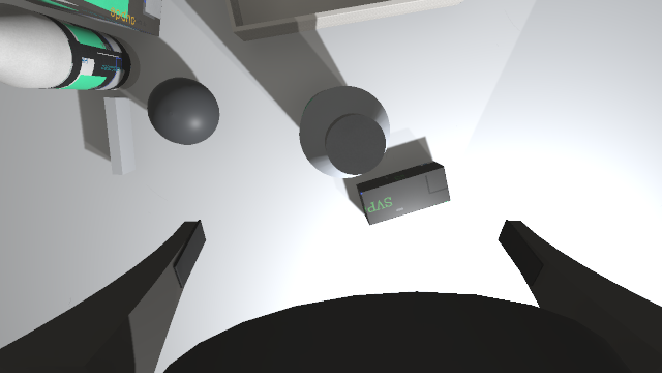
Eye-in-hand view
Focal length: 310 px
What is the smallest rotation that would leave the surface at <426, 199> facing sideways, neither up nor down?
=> ~90°
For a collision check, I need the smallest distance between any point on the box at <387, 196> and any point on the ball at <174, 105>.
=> ~145mm
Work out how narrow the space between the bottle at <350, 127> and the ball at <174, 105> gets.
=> ~73mm
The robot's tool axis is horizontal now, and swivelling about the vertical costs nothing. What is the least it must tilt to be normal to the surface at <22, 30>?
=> ~20°
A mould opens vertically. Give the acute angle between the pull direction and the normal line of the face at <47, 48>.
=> ~71°
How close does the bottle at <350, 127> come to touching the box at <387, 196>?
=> ~41mm
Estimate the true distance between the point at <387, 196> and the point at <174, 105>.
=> ~202mm
